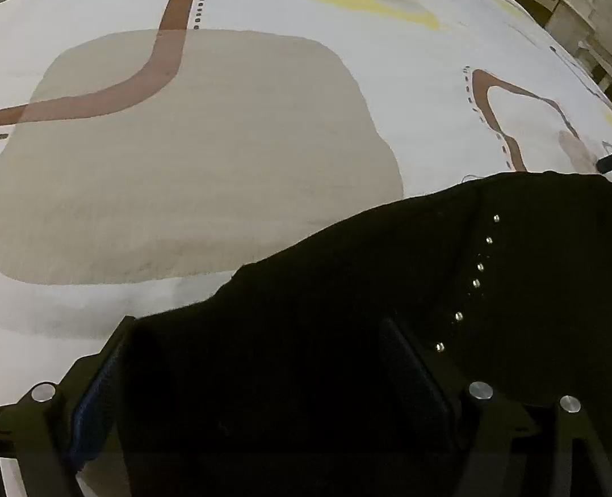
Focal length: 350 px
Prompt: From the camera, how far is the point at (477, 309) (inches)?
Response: about 5.0 inches

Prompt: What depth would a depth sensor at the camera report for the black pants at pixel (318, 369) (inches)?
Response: about 3.9 inches

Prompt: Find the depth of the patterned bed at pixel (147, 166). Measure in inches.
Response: about 4.9 inches

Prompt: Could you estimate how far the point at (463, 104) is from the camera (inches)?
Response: about 9.0 inches

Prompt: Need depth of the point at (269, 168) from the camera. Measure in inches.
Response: about 5.5 inches

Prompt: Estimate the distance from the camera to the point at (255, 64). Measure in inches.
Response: about 6.9 inches

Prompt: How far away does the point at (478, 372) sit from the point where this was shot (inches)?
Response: about 4.6 inches

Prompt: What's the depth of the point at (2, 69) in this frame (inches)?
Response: about 4.9 inches

